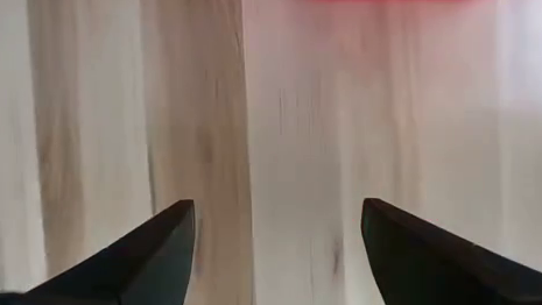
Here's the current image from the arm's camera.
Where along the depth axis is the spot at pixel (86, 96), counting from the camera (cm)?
15.1 centimetres

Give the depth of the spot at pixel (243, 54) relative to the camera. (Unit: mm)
166 millimetres

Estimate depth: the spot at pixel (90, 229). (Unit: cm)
15.4 centimetres

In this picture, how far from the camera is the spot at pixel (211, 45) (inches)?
6.4 inches

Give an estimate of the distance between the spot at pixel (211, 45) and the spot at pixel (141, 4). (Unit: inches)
1.3 inches

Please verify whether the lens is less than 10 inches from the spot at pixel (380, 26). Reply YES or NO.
YES

